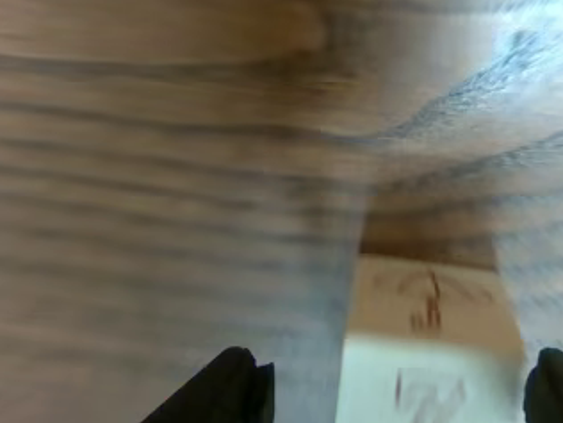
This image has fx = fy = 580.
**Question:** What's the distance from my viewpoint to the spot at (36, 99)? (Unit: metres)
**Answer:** roughly 0.125 metres

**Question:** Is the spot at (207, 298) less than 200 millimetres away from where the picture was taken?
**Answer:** yes

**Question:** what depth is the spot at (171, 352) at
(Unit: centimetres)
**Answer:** roughly 14.1 centimetres

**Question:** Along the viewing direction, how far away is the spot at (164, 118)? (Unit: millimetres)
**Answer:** roughly 120 millimetres

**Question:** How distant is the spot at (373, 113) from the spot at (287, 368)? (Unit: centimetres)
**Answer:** roughly 6.3 centimetres

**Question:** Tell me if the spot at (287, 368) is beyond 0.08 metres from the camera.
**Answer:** yes

